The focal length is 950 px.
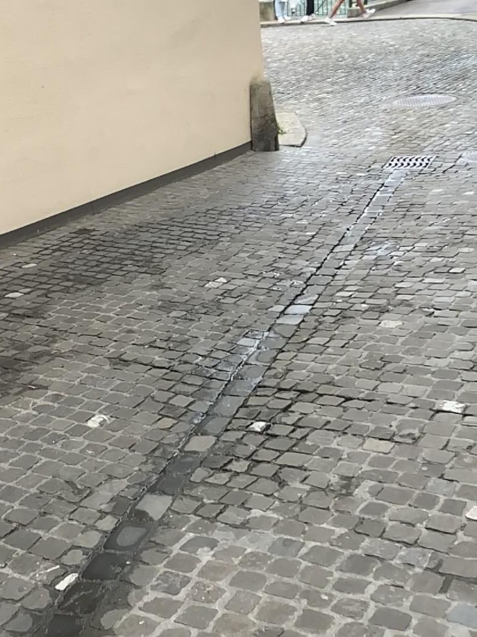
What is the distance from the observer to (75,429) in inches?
146

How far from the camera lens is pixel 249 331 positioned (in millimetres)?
4623

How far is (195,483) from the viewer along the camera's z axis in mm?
3261

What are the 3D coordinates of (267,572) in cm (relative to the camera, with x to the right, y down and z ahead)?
(8, 73, 271)

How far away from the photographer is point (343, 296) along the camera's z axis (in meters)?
4.96

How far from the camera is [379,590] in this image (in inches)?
102

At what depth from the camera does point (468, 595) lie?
2537mm

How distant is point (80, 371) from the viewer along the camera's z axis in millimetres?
4281

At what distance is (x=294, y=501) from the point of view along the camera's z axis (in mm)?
3094

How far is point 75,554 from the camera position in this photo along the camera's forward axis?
9.40 feet
